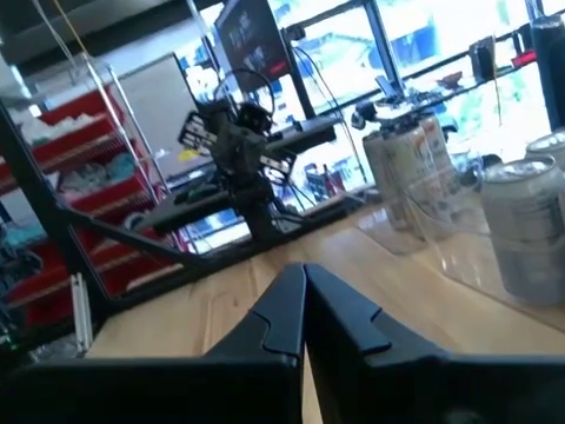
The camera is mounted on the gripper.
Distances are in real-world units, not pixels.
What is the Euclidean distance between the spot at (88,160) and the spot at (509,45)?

2933 millimeters

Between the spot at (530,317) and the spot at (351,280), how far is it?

225 millimeters

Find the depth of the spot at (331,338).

75 millimeters

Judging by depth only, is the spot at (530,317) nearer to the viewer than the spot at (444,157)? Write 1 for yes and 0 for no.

1

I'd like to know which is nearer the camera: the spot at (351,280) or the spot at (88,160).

The spot at (351,280)

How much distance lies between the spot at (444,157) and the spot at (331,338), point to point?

524 millimeters

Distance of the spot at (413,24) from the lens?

3689 millimeters

